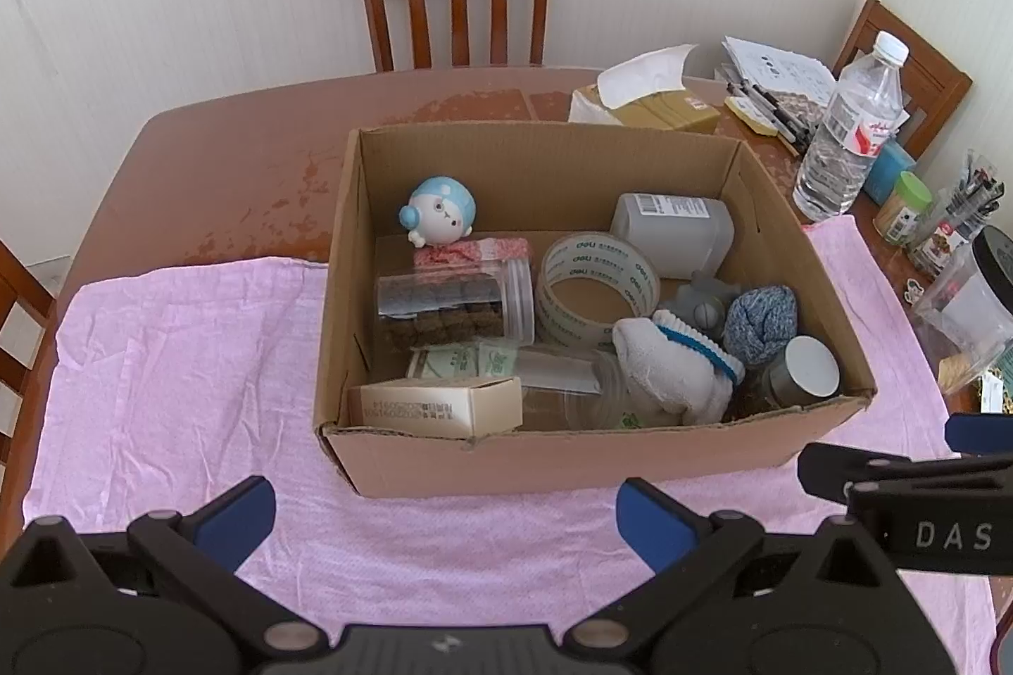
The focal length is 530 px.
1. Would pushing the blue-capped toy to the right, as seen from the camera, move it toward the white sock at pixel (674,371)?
Yes
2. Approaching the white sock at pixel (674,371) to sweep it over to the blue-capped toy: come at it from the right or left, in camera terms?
Right
